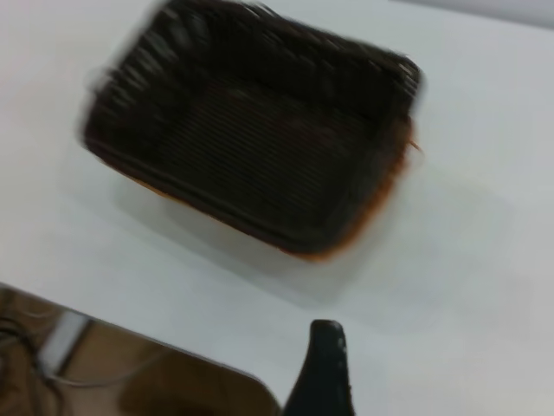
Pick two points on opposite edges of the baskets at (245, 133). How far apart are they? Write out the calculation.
Physical size: about 22.3 cm
Opposite edges: (215, 217), (286, 19)
Size in the image = sqrt((286 - 215)^2 + (217 - 19)^2) = 210 px
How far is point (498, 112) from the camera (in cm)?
65.5
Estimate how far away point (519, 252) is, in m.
0.56
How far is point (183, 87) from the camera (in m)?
0.66
